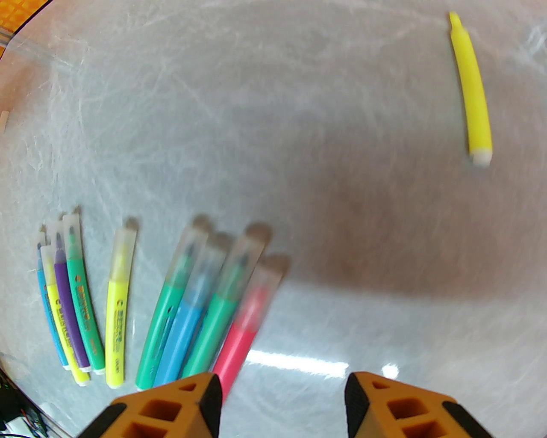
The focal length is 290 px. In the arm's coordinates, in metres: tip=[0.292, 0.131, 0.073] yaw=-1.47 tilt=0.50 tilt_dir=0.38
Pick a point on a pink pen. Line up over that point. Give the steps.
Pink pen: at (261, 289)
Going straight down, the gripper lands at: (299, 321)
Offset right in the image ~ -0.021 m
Offset up in the image ~ 0.019 m
Image right, in the arm's axes = (cos(yaw), sin(yaw)) = (cos(-1.47), sin(-1.47)) = (0.101, -0.995)
Image up, in the arm's axes = (-sin(yaw), cos(yaw)) = (0.995, 0.101)
Move = offset right * image right + offset up * image up = -0.021 * (0.101, -0.995) + 0.019 * (0.995, 0.101) = (0.017, 0.023) m
Goal = tip + move = (0.292, 0.131) + (0.017, 0.023) = (0.309, 0.154) m
Length of the move = sqrt(0.017**2 + 0.023**2) = 0.029 m
Lined up before the move (within 0.02 m)? 0.029 >= 0.02, so no
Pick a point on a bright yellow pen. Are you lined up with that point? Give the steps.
Bright yellow pen: at (48, 253)
Going straight down, the gripper lands at: (299, 321)
Offset right in the image ~ -0.217 m
Offset up in the image ~ 0.036 m
Image right, in the arm's axes = (cos(yaw), sin(yaw)) = (cos(-1.47), sin(-1.47)) = (0.101, -0.995)
Image up, in the arm's axes = (-sin(yaw), cos(yaw)) = (0.995, 0.101)
Move = offset right * image right + offset up * image up = -0.217 * (0.101, -0.995) + 0.036 * (0.995, 0.101) = (0.014, 0.220) m
Goal = tip + move = (0.292, 0.131) + (0.014, 0.220) = (0.306, 0.351) m
Length of the move = sqrt(0.014**2 + 0.220**2) = 0.220 m
Lined up (within 0.02 m)? 0.220 >= 0.02, so no
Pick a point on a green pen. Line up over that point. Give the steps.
Green pen: at (71, 221)
Going straight down, the gripper lands at: (299, 321)
Offset right in the image ~ -0.180 m
Offset up in the image ~ 0.063 m
Image right, in the arm's axes = (cos(yaw), sin(yaw)) = (cos(-1.47), sin(-1.47)) = (0.101, -0.995)
Image up, in the arm's axes = (-sin(yaw), cos(yaw)) = (0.995, 0.101)
Move = offset right * image right + offset up * image up = -0.180 * (0.101, -0.995) + 0.063 * (0.995, 0.101) = (0.045, 0.185) m
Goal = tip + move = (0.292, 0.131) + (0.045, 0.185) = (0.337, 0.316) m
Length of the move = sqrt(0.045**2 + 0.185**2) = 0.190 m
Lined up before the move (within 0.02 m)? 0.190 >= 0.02, so no
